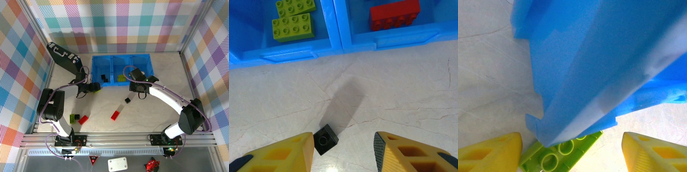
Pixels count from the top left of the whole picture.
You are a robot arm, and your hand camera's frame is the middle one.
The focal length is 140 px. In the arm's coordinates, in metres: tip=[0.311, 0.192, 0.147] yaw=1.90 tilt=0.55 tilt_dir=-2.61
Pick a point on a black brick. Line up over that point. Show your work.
Black brick: at (325, 139)
Where the gripper would land: (353, 114)
Error right in the picture ≈ -0.042 m
Error up in the picture ≈ -0.034 m
Picture right, in the arm's axes = (cos(yaw), sin(yaw)) = (cos(1.90), sin(1.90)) = (-0.323, 0.946)
Picture up, in the arm's axes = (-sin(yaw), cos(yaw)) = (-0.946, -0.323)
Move = error right * picture right + error up * picture up = -0.042 * (-0.323, 0.946) + (-0.034) * (-0.946, -0.323) = (0.046, -0.029) m
Target = tip + move = (0.311, 0.192) + (0.046, -0.029) = (0.357, 0.163) m
Length of the move = sqrt(0.046^2 + (-0.029)^2) = 0.054 m
Lined up already (within 0.02 m)? 0.054 >= 0.02, so no
